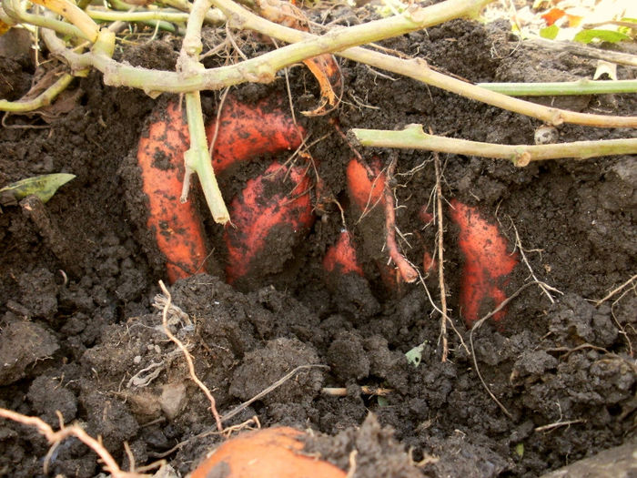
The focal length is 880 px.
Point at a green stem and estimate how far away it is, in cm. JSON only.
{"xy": [203, 159], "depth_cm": 71.2}
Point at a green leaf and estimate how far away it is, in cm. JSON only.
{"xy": [600, 35], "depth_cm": 81.8}
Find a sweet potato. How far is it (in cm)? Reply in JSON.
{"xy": [167, 193], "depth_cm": 81.8}
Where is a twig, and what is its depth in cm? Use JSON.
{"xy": [440, 262], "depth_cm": 76.6}
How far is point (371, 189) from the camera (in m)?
0.790
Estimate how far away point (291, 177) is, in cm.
84.2
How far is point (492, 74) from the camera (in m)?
0.785
